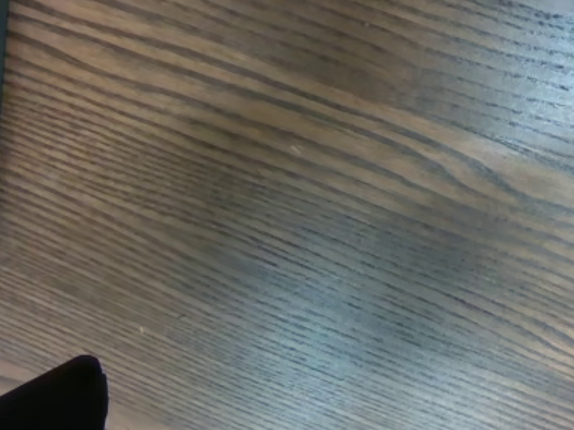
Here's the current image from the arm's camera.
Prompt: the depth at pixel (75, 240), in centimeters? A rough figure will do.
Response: Its depth is about 21 centimeters.

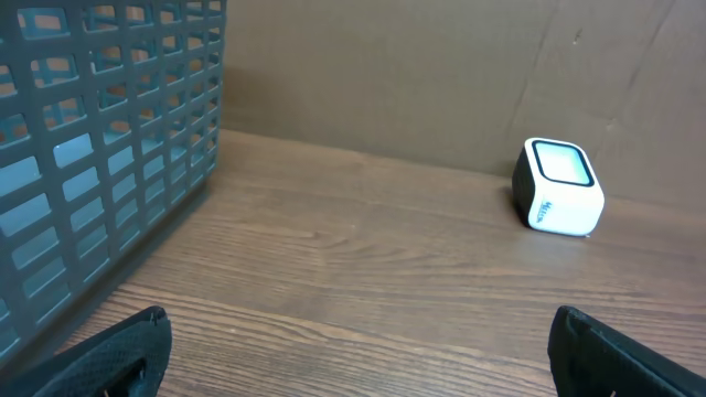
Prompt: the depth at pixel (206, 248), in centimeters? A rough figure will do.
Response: Its depth is about 36 centimeters.

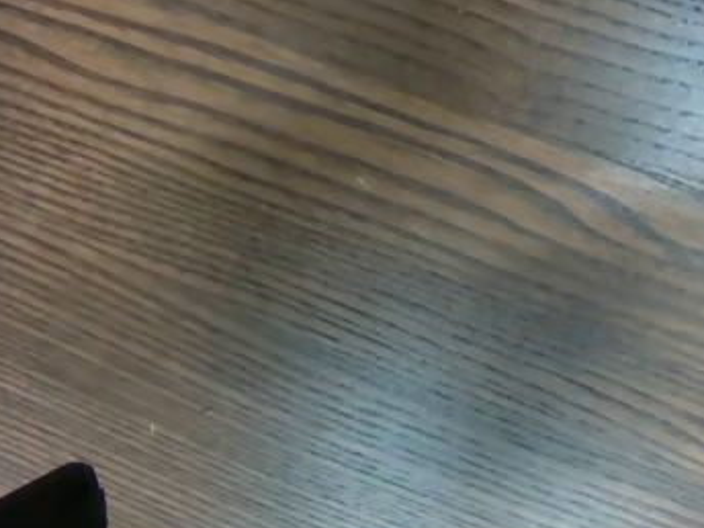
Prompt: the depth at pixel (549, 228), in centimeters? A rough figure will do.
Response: Its depth is about 16 centimeters.

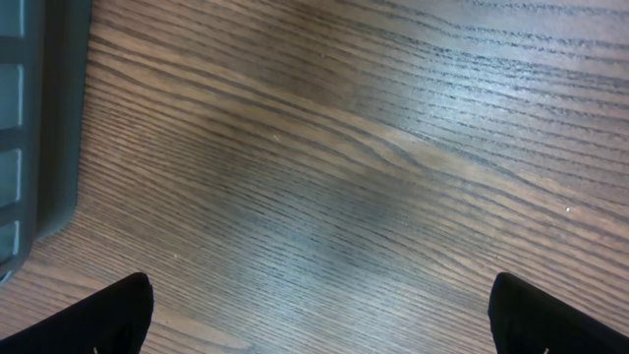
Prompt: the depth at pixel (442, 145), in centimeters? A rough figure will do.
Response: Its depth is about 16 centimeters.

